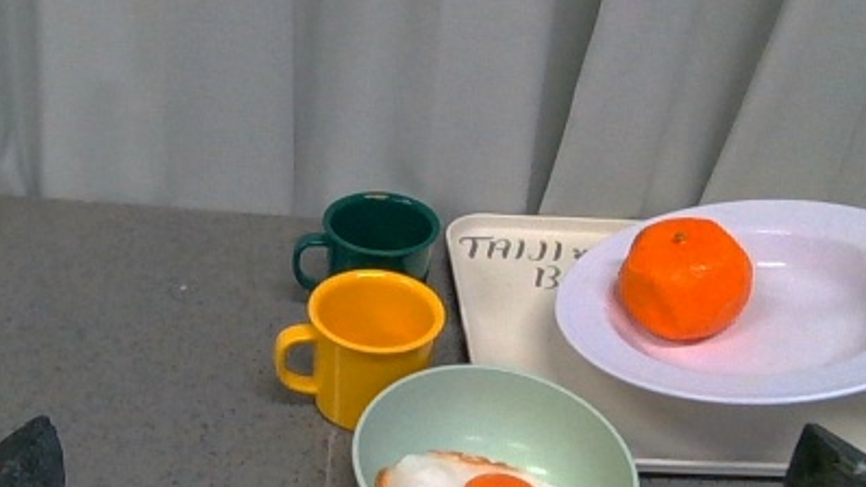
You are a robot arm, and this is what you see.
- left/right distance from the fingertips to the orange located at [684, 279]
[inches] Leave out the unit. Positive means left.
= -7.6
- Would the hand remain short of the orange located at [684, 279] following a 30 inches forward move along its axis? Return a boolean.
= False
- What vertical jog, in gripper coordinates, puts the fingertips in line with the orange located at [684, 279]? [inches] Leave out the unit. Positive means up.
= -7.1
